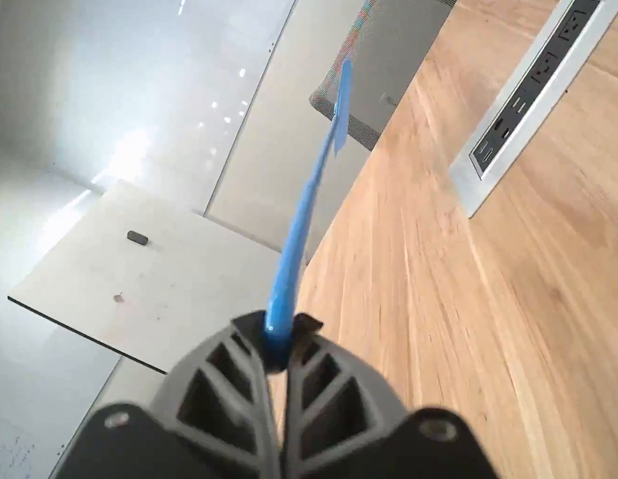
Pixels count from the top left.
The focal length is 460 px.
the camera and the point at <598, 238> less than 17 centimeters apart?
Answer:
No
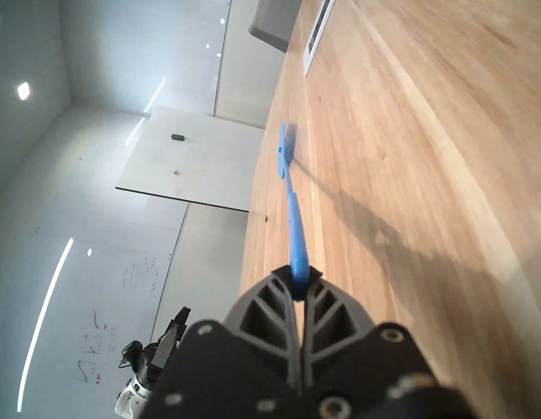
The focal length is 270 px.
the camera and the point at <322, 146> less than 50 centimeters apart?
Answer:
Yes
